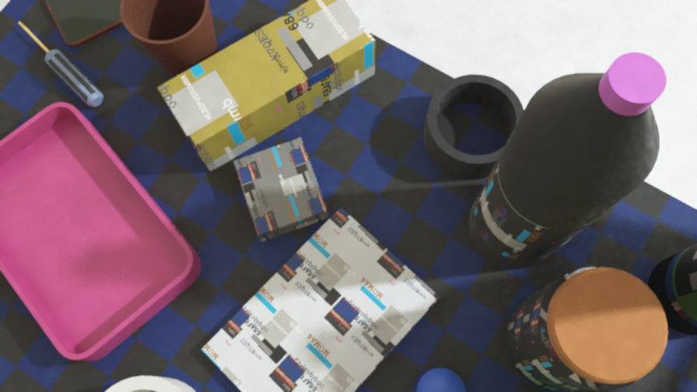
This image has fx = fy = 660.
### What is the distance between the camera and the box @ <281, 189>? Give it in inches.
Roughly 25.0 inches.

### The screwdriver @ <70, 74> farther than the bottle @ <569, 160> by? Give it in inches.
11.4 inches more distance.

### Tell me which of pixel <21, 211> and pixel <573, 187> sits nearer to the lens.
Pixel <573, 187> sits closer.

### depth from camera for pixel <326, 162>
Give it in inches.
26.3 inches or so.

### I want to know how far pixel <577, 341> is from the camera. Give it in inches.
Around 18.2 inches.

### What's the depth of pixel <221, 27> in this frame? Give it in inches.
28.3 inches or so.

